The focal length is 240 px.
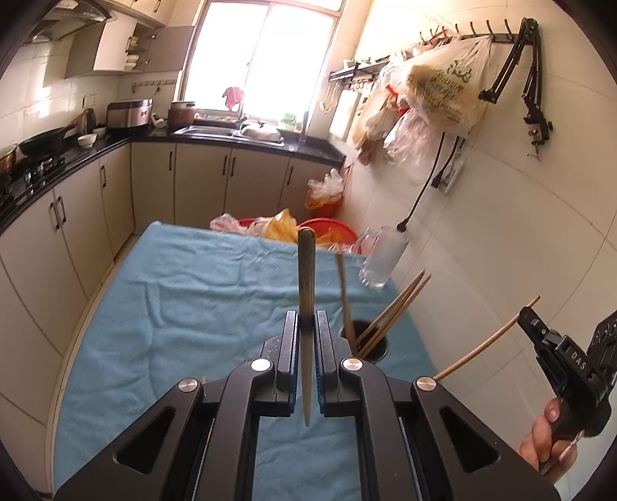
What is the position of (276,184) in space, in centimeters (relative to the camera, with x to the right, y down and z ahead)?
(-19.4, -46.6, 146.9)

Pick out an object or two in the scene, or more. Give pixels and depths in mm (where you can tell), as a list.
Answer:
- holder (379, 350): 342 mm
- chopstick (305, 278)

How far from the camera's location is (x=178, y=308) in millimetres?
391

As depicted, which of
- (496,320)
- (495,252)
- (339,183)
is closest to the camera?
(496,320)

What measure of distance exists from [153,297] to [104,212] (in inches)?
44.23

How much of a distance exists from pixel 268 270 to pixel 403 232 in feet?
1.69

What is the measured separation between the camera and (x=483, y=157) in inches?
18.04

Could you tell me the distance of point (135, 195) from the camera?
132.3 cm

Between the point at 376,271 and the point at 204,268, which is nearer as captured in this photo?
the point at 204,268

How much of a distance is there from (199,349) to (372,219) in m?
0.89

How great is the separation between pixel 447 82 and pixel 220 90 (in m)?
1.81

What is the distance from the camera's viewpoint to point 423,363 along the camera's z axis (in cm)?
43.9

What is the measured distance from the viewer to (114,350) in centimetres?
27.2

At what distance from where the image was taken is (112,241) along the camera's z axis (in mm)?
1150

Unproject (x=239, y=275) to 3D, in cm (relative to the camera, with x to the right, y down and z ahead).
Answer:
(-15.0, 4.1, 51.3)

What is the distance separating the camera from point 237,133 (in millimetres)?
1426

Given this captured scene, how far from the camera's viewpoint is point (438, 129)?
532 mm

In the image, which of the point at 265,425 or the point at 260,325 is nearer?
the point at 265,425
